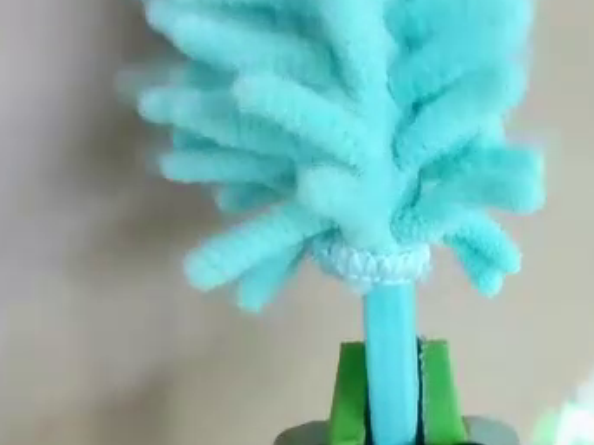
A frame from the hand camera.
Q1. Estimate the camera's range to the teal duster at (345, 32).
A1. roughly 9.6 cm

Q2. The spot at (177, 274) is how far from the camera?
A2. roughly 19.0 cm

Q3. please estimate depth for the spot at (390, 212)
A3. roughly 10.4 cm

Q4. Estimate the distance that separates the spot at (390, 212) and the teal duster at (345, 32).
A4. roughly 3.1 cm

